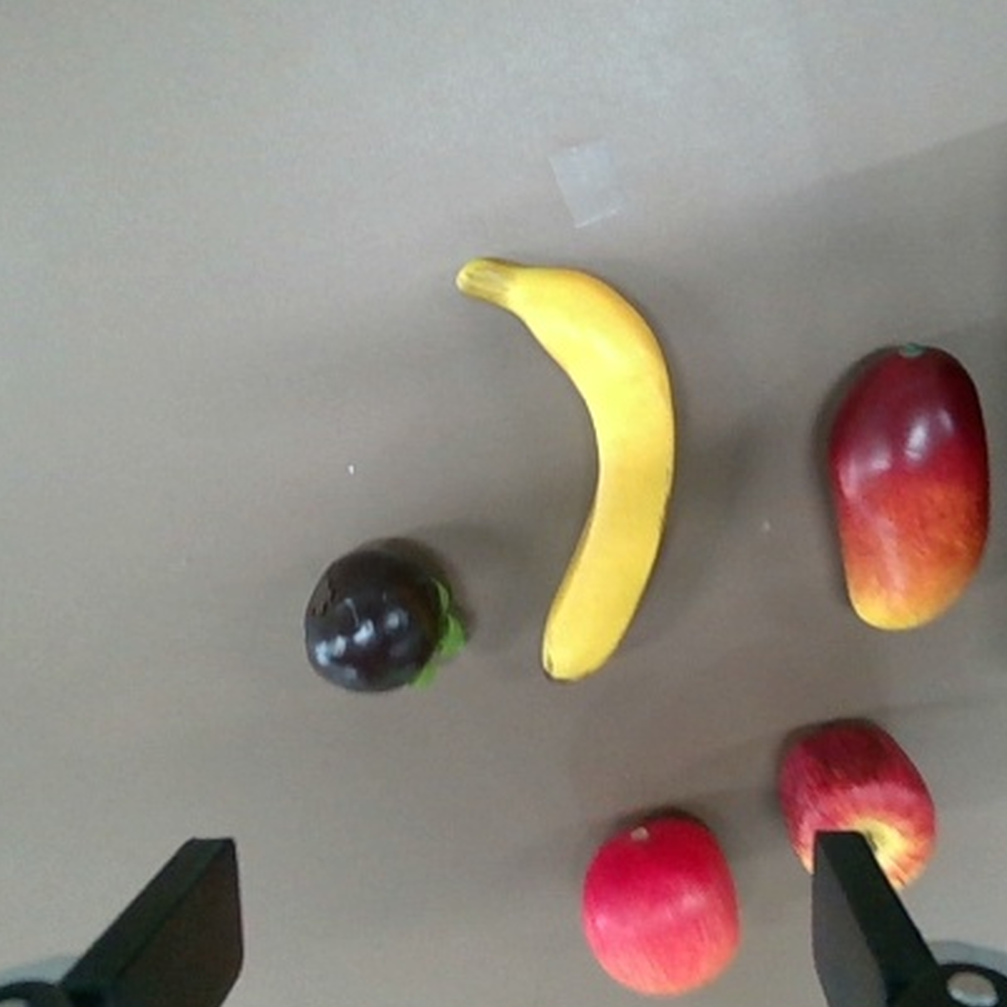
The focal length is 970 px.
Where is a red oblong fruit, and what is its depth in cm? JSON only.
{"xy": [905, 429], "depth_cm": 37.3}
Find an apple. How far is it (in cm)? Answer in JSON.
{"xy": [662, 923], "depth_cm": 44.1}
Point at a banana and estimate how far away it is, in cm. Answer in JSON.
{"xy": [582, 321], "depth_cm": 38.3}
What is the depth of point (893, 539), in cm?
39.0
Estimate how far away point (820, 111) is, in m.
0.39
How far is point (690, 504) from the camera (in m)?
0.44
